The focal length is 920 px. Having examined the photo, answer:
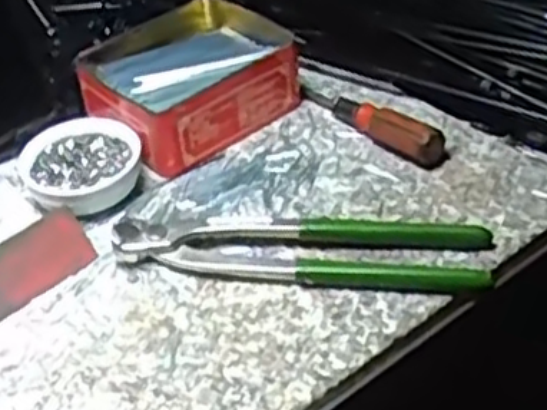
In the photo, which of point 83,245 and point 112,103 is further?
point 112,103

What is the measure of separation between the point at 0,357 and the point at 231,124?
210 millimetres

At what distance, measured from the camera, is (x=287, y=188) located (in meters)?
0.555

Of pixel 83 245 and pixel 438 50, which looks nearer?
pixel 83 245

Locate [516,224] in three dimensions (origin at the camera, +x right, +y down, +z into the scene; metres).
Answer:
(0.132, 0.010, 0.516)

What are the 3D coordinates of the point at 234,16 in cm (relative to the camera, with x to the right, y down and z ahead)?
(-2.8, -13.3, 65.0)

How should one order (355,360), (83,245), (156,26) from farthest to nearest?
(156,26), (83,245), (355,360)

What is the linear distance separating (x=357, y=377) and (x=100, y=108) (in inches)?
9.97

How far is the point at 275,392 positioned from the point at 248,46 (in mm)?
278

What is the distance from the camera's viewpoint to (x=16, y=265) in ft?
1.614

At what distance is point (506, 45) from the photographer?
2.004 feet

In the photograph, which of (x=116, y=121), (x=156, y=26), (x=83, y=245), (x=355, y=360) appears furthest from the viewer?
(x=156, y=26)

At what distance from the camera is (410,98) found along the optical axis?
61.3 cm

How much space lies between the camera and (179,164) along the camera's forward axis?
56.4 cm

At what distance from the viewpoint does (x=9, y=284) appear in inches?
19.11

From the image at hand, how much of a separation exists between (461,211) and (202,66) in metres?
0.199

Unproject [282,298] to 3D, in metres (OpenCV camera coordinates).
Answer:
(0.005, 0.049, 0.485)

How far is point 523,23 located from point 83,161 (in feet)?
0.987

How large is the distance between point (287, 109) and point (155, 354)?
221 mm

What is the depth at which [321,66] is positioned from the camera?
643 millimetres

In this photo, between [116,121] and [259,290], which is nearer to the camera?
[259,290]

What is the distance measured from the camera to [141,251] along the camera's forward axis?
503mm

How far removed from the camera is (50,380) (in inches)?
17.75
